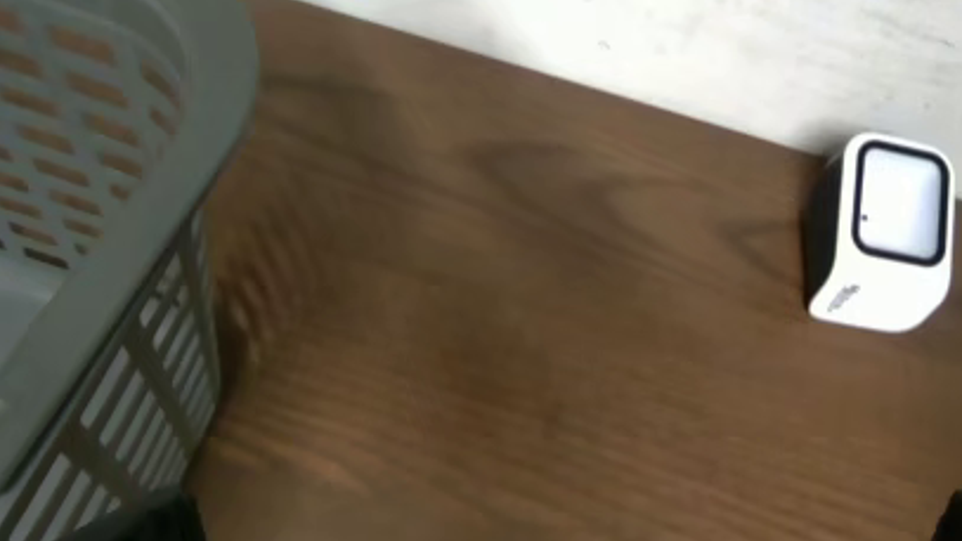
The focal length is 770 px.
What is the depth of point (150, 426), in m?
0.338
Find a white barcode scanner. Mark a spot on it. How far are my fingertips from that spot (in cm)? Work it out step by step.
Where the fingertips would meet: pixel (555, 530), depth: about 9.5 cm
White barcode scanner: pixel (880, 213), depth: about 53.4 cm
Ahead = object depth - fingertip depth = 53.4 - 9.5 = 43.9 cm
Right of the fingertips: about 22.2 cm
Down from the fingertips: about -6.5 cm
Straight-line distance = sqrt(ahead^2 + right^2 + down^2) = sqrt(43.9^2 + 22.2^2 + (-6.5)^2) = 49.6 cm
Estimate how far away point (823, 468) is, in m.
0.512
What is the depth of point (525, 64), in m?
0.632
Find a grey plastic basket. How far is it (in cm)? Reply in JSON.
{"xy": [29, 57], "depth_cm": 31.4}
